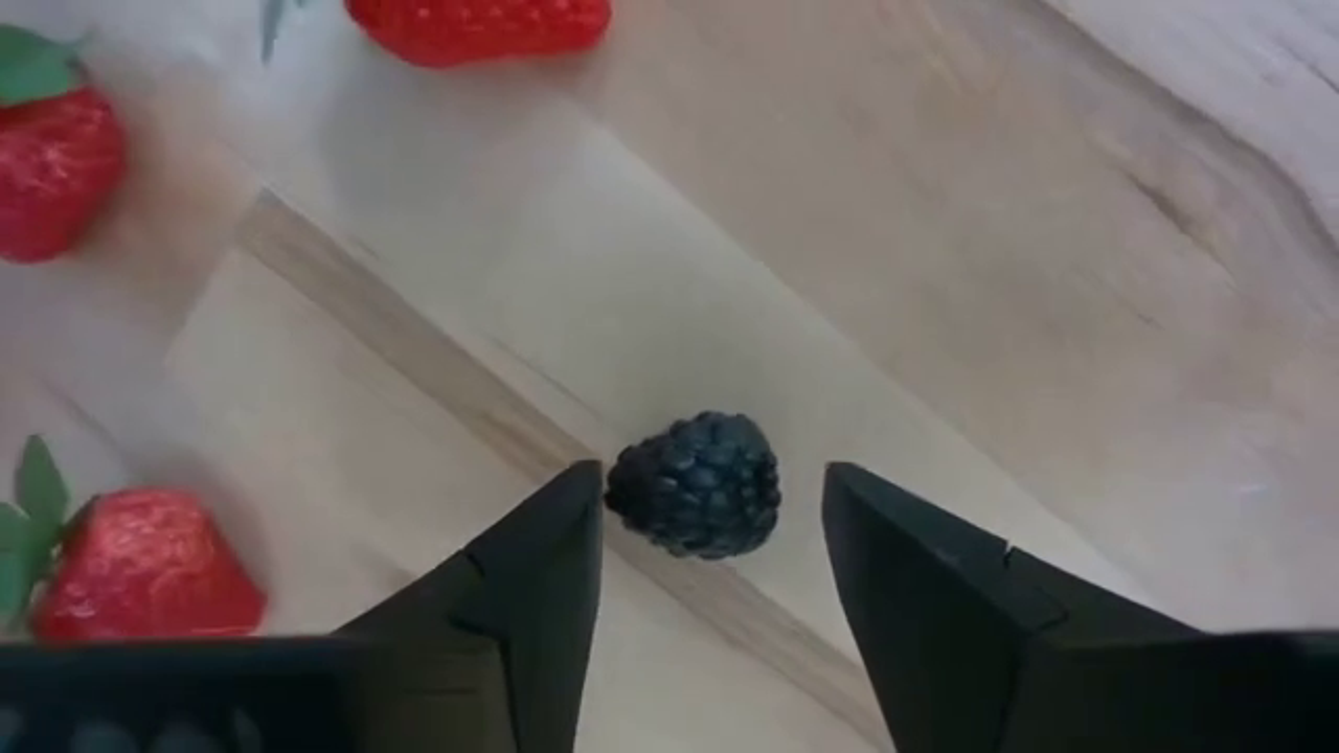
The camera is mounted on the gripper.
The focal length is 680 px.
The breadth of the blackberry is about 0.029 m.
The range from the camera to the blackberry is 0.114 m.
